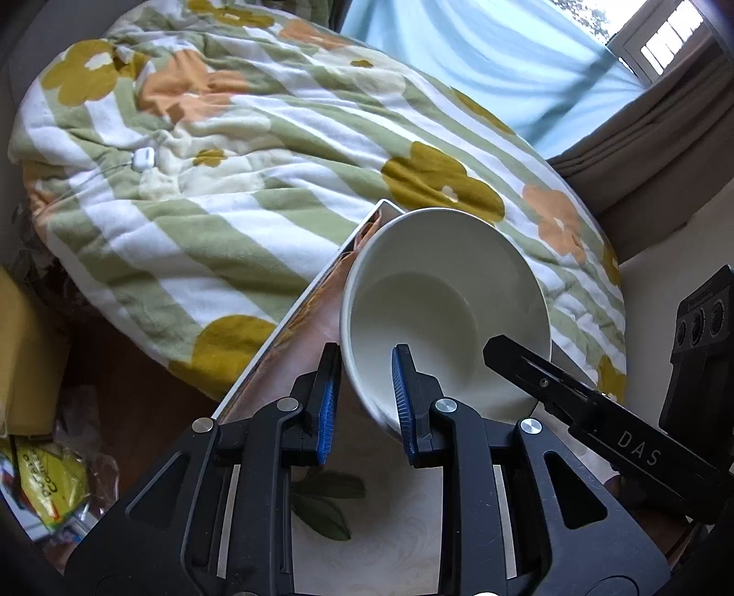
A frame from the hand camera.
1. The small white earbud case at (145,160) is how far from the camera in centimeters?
Roughly 33.9 cm from the viewpoint.
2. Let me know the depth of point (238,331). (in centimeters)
About 31.3 cm from the camera.
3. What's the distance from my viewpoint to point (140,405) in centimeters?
Maybe 49.2 cm.
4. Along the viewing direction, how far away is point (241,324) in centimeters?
That's 31.6 cm.
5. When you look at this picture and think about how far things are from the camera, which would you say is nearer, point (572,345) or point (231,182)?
That would be point (231,182).
